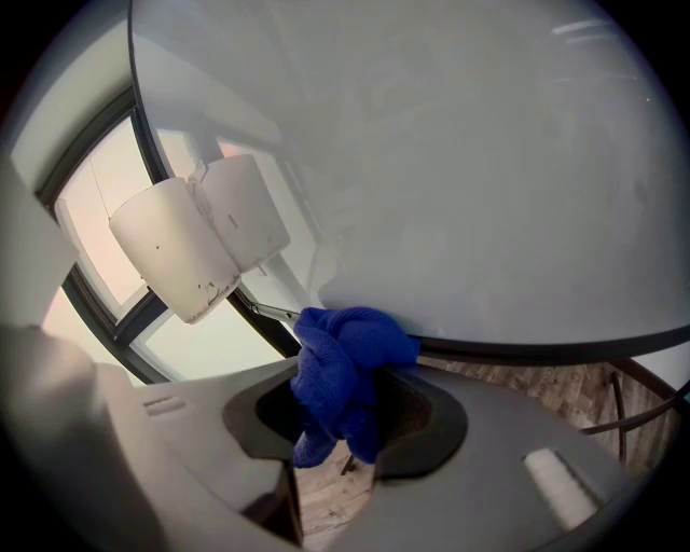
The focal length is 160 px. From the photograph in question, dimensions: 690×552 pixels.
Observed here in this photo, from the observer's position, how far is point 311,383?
71 millimetres

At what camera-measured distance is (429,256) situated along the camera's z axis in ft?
0.247

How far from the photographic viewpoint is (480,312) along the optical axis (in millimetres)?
73

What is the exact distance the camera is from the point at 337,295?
11.3 cm

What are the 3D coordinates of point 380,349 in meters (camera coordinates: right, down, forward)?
(0.021, 0.046, 0.091)

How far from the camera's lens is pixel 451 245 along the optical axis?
0.067m

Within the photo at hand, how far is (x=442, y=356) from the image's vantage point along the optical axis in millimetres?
93

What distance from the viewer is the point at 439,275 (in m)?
0.078

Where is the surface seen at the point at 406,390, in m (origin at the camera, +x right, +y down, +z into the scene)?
(0.030, 0.057, 0.067)

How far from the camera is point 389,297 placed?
99mm

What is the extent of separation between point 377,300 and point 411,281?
2.5 cm

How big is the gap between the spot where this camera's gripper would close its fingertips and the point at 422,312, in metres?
0.063

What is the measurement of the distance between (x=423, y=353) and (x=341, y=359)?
5.9 centimetres

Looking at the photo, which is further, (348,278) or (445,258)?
(348,278)

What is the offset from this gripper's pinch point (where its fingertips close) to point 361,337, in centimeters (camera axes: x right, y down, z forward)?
(1.6, -1.5, -1.4)

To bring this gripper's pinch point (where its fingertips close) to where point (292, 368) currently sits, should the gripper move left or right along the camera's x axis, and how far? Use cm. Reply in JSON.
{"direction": "left", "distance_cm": 2.3}

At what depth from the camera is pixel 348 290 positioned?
0.360 ft

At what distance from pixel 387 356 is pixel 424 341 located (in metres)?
0.029

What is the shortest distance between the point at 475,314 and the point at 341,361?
0.079 metres

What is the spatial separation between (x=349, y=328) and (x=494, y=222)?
8.9 centimetres

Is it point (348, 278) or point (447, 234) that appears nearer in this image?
point (447, 234)

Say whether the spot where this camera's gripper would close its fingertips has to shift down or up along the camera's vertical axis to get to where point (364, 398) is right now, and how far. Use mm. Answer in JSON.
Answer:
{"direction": "down", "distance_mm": 24}

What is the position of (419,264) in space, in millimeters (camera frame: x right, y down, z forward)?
(39, -5, 80)
